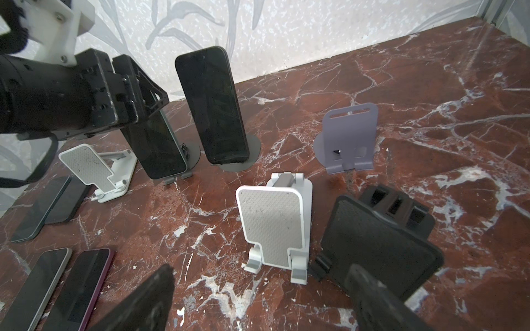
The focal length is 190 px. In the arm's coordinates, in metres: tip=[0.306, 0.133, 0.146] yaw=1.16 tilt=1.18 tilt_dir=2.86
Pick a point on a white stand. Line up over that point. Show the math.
White stand: at (81, 160)
Where the gripper would land: (297, 303)
Error right in the image: about -0.342 m
Error up in the image: about 0.205 m
Image right, in the arm's axes = (cos(yaw), sin(yaw)) = (cos(1.16), sin(1.16)) = (0.399, 0.917)
Image up, in the arm's axes = (-sin(yaw), cos(yaw)) = (-0.917, 0.399)
Move = error right * image right + error up * image up = -0.342 * (0.399, 0.917) + 0.205 * (-0.917, 0.399) = (-0.324, -0.232) m
Goal = tip + move = (0.306, 0.133) + (-0.324, -0.232) = (-0.018, -0.099) m
Distance to move = sqrt((-0.324)^2 + (-0.232)^2) = 0.398 m
Lined up before moving (within 0.02 m)? 0.398 >= 0.02, so no
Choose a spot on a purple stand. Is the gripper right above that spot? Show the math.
Purple stand: at (345, 143)
Where the gripper would land: (297, 303)
Error right in the image: about 0.089 m
Error up in the image: about 0.147 m
Image right, in the arm's axes = (cos(yaw), sin(yaw)) = (cos(1.16), sin(1.16)) = (0.399, 0.917)
Image up, in the arm's axes = (-sin(yaw), cos(yaw)) = (-0.917, 0.399)
Move = error right * image right + error up * image up = 0.089 * (0.399, 0.917) + 0.147 * (-0.917, 0.399) = (-0.099, 0.140) m
Goal = tip + move = (0.306, 0.133) + (-0.099, 0.140) = (0.207, 0.273) m
Distance to move = sqrt((-0.099)^2 + 0.140^2) = 0.171 m
Lined up (within 0.02 m)? 0.171 >= 0.02, so no
